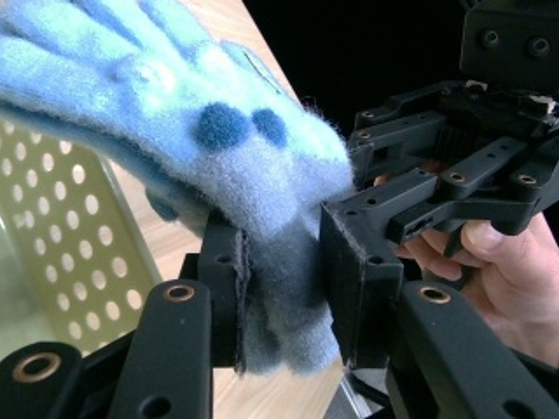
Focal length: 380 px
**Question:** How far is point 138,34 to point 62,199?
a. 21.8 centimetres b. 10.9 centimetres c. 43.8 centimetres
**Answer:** b

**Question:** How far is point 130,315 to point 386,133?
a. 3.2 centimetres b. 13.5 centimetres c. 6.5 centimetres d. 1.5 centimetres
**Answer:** b

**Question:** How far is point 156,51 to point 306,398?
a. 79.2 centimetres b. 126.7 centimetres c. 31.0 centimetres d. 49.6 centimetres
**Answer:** c

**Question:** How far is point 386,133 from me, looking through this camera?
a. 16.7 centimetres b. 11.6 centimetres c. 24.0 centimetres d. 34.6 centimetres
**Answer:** a

